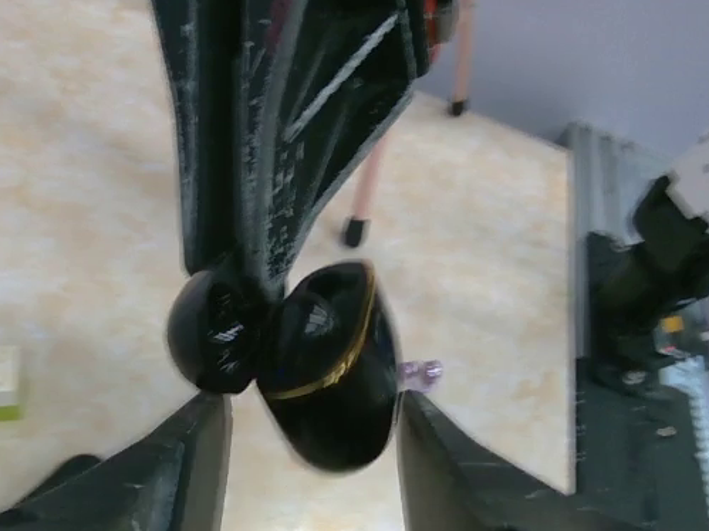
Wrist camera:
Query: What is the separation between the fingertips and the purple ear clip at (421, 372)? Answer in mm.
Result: 350
